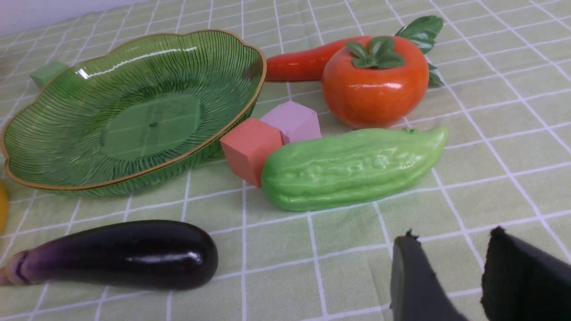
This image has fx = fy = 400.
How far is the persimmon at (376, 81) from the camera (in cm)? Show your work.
Actual size ≈ 8.2 cm
Endpoints: (321, 84), (428, 80)
Apparent size = √((428 − 321)² + (84 − 80)²) = 107 px
Distance = focal length × actual size ÷ apparent size = 400 × 8.2 ÷ 107 = 30.7 cm
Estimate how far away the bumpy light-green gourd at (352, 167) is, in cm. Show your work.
Actual size ≈ 12.1 cm
Endpoints: (261, 183), (442, 152)
Apparent size = √((442 − 261)² + (183 − 152)²) = 184 px
Distance = focal length × actual size ÷ apparent size = 400 × 12.1 ÷ 184 = 26.3 cm
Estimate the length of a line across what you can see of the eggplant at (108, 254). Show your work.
Actual size ≈ 13.9 cm
Endpoints: (14, 254), (217, 254)
Apparent size = 217 − 14 = 203 px
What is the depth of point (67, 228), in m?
0.322
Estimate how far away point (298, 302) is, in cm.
23.8
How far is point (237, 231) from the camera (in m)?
0.286
